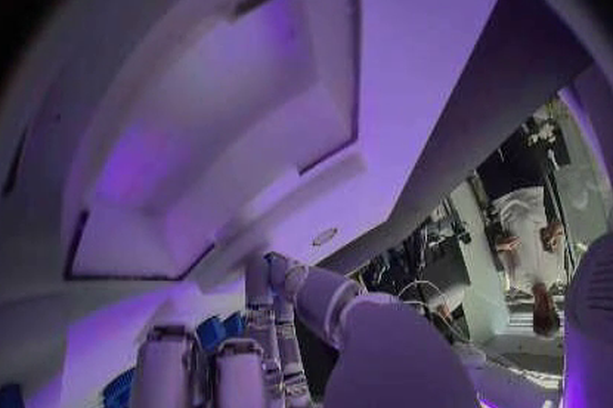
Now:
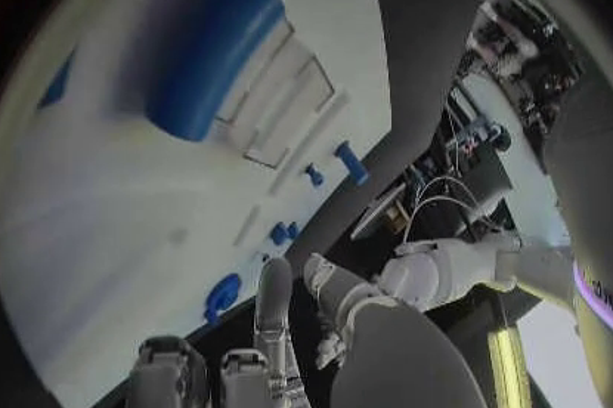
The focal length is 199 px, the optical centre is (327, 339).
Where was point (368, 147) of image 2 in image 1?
[354, 235]
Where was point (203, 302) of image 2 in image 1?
[100, 394]
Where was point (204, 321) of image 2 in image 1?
[108, 405]
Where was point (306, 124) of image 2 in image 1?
[272, 187]
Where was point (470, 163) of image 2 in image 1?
[435, 255]
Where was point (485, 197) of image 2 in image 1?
[446, 286]
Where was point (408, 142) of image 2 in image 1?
[392, 233]
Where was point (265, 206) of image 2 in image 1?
[185, 302]
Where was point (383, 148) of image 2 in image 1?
[368, 237]
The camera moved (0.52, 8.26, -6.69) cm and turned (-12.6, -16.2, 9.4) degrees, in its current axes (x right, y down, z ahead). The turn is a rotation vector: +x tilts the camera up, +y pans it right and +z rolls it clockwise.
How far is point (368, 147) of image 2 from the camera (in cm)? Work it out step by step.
In image 1: (354, 235)
Lens distortion: too large to triangulate
Estimated depth ≈ 23.8 cm
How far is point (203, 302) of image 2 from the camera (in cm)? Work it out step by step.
In image 1: (100, 394)
Lens distortion: too large to triangulate
Estimated depth ≈ 24.2 cm
